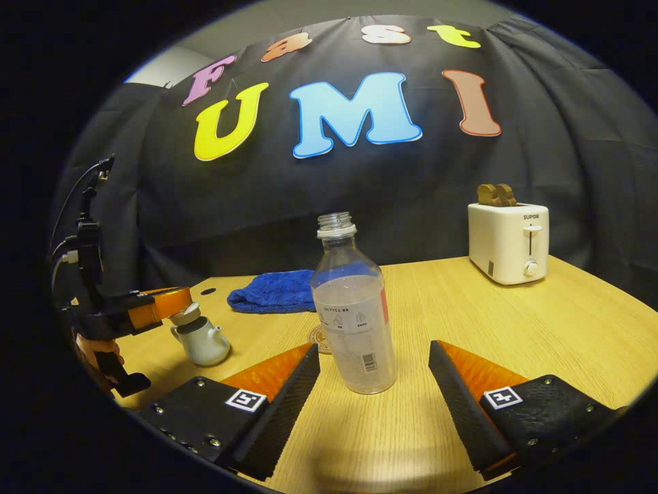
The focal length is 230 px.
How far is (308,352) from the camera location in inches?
5.03

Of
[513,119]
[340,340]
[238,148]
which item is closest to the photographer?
[340,340]

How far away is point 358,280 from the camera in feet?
0.475

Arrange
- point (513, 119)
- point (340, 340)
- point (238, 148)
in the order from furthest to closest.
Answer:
point (238, 148)
point (513, 119)
point (340, 340)

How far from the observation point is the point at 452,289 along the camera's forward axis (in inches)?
14.36

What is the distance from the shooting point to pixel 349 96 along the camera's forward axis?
518 millimetres

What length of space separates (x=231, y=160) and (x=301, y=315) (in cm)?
63.7

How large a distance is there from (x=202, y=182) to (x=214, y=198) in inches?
4.12

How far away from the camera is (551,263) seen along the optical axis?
310 millimetres

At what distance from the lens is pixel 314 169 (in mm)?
602

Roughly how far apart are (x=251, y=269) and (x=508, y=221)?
77.1cm

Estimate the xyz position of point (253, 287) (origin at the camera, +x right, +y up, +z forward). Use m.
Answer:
(-0.195, -0.113, 0.523)

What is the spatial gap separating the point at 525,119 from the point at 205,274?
1.357m

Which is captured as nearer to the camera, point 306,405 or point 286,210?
point 306,405

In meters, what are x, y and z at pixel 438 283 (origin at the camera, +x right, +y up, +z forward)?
(0.228, -0.087, 0.412)

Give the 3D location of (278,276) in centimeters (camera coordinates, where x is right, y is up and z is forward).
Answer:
(-14.1, -8.9, 58.9)

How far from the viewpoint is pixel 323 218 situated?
162 mm

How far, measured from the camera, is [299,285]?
482 millimetres

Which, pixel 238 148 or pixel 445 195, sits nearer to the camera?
pixel 445 195

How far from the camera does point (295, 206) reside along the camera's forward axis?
649 mm

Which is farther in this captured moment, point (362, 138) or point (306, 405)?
point (362, 138)

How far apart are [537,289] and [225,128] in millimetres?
1045

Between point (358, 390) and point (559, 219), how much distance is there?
28.68 inches
